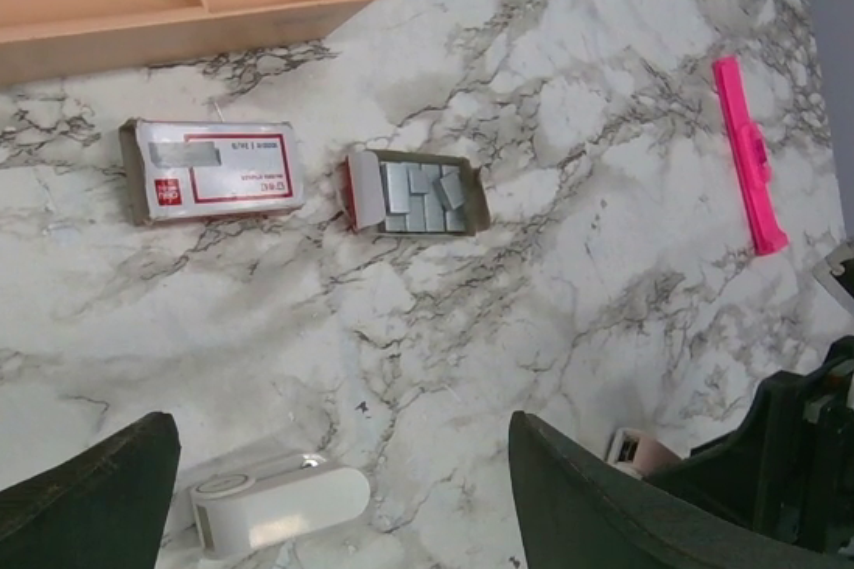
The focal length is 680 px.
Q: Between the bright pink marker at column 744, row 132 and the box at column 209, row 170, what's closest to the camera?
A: The box is in front.
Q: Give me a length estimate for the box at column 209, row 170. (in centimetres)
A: Roughly 6.9 centimetres.
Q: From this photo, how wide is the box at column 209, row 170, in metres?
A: Approximately 0.037 metres.
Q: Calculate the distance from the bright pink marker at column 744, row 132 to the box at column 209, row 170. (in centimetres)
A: Approximately 44.8 centimetres.
